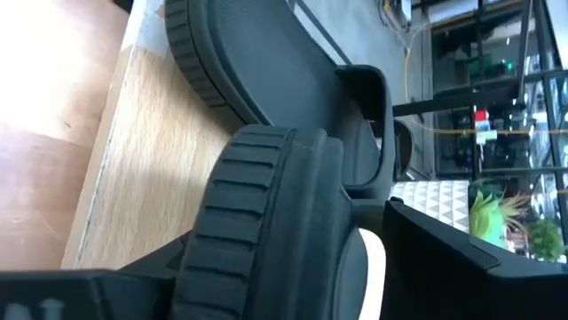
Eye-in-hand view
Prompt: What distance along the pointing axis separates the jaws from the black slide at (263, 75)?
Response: 38mm

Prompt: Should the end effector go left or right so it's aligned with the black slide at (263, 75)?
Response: left

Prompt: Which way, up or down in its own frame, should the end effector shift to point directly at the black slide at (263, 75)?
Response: up

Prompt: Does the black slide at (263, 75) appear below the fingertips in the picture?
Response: no

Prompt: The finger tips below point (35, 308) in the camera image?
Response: no

